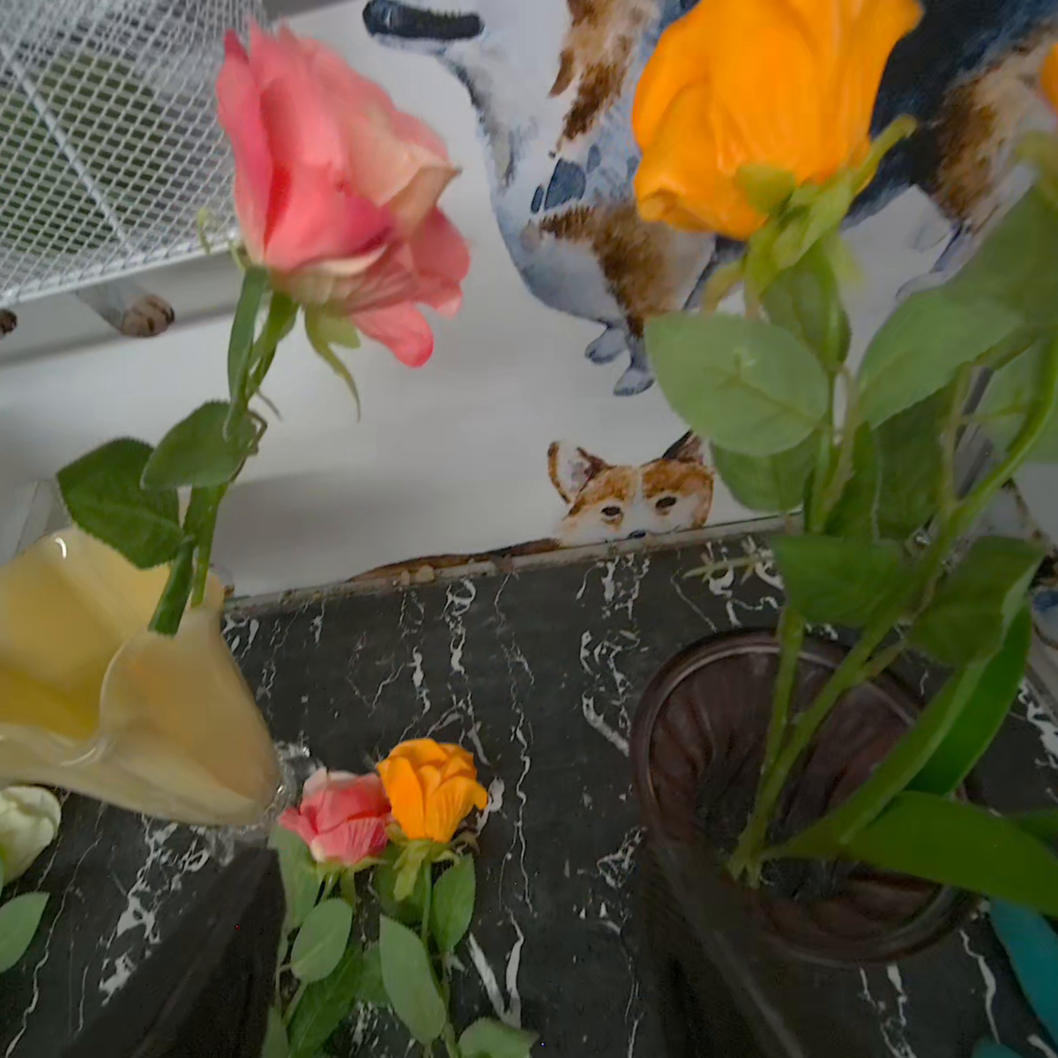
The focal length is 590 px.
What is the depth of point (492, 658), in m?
0.480
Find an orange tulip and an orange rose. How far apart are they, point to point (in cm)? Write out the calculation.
Orange tulip: at (762, 75), depth ≈ 14.8 cm
Orange rose: at (427, 773), depth ≈ 37.9 cm
Difference in the image plane ≈ 26.8 cm
Depth difference = 37.9 − 14.8 = 23.1 cm
Total distance = √(difference in the image plane² + depth difference²) = √(26.8² + 23.1²) = 35.4 cm
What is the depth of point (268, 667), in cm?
52.3
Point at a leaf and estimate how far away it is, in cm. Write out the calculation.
Position in the image: (121, 512)
Edge pixels: (93, 449), (155, 565)
Apparent span = √((155 − 93)² + (565 − 449)²) = 132 px
Real span ≈ 4.0 cm
Depth = focal length × real span / apparent span = 590 × 4.0 / 132 = 17.9 cm
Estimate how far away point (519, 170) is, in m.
0.353
